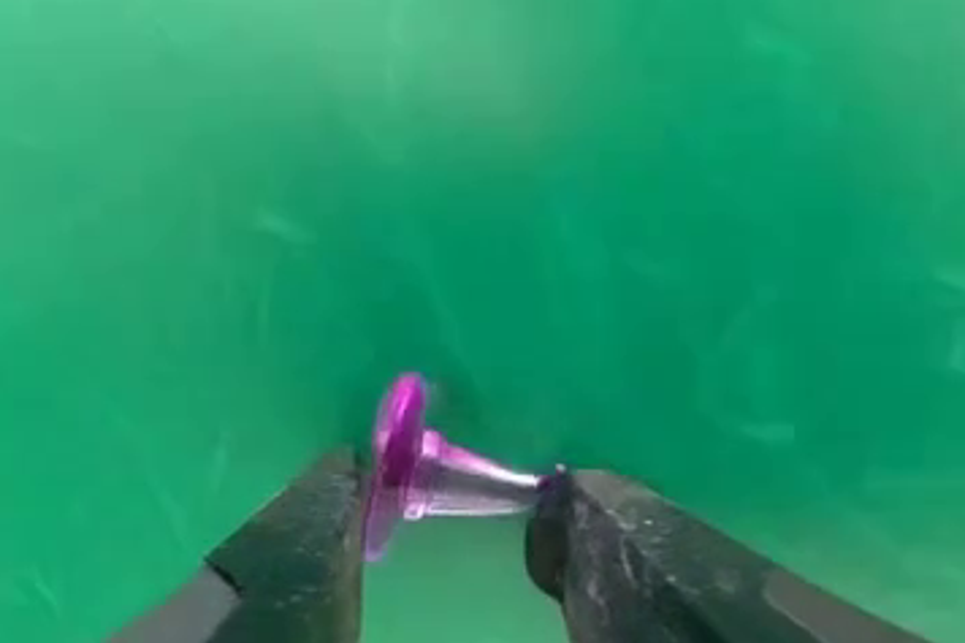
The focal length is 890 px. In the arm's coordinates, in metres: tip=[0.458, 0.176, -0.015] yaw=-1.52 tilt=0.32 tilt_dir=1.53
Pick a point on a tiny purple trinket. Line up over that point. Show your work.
Tiny purple trinket: at (437, 478)
Where the gripper would land: (486, 503)
Error right in the image ~ 0.000 m
Error up in the image ~ 0.014 m
Image right, in the arm's axes = (cos(yaw), sin(yaw)) = (cos(-1.52), sin(-1.52)) = (0.051, -0.999)
Image up, in the arm's axes = (-sin(yaw), cos(yaw)) = (0.999, 0.051)
Move = error right * image right + error up * image up = 0.000 * (0.051, -0.999) + 0.014 * (0.999, 0.051) = (0.014, 0.001) m
Target = tip + move = (0.458, 0.176) + (0.014, 0.001) = (0.472, 0.177) m
Length of the move = sqrt(0.014**2 + 0.001**2) = 0.014 m
Lined up before the move (within 0.02 m)? 0.014 < 0.02, so yes
